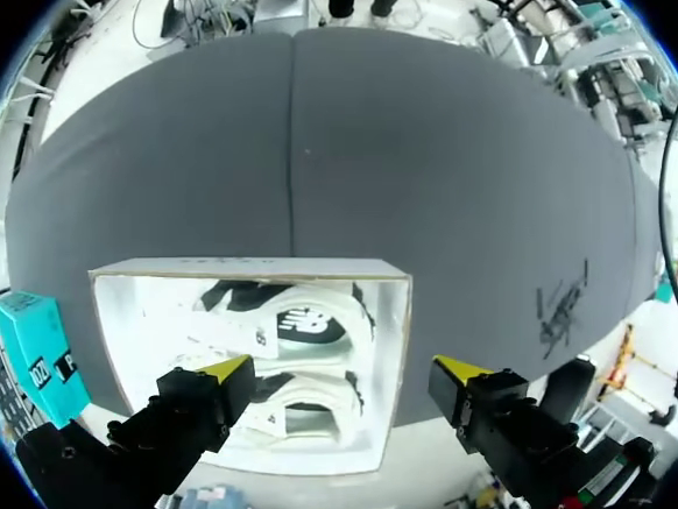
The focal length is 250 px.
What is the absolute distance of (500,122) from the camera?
12.00 inches

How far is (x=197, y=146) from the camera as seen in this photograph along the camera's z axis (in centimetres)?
27.3

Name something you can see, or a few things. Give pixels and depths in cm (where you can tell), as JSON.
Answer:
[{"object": "shoebox", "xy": [245, 269]}, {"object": "sneakers", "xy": [291, 331], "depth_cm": 26.7}]

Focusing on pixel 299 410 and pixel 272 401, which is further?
pixel 299 410

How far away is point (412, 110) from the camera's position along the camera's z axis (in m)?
0.293

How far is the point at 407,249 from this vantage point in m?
0.315

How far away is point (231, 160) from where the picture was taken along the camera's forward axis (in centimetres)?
28.1

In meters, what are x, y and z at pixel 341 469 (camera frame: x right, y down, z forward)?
(0.001, 0.296, 0.242)

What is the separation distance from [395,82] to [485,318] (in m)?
0.391

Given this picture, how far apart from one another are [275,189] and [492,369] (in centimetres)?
47.2

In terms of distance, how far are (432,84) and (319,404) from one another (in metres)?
0.468

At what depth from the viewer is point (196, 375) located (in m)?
0.074

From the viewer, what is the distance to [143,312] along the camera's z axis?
0.237 metres

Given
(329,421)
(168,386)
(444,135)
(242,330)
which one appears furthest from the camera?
(444,135)

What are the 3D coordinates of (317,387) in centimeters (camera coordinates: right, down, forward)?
(-2.6, 15.5, 25.8)

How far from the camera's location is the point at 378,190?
11.90 inches

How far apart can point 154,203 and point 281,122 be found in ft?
0.695

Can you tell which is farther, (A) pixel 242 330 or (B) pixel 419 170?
(B) pixel 419 170
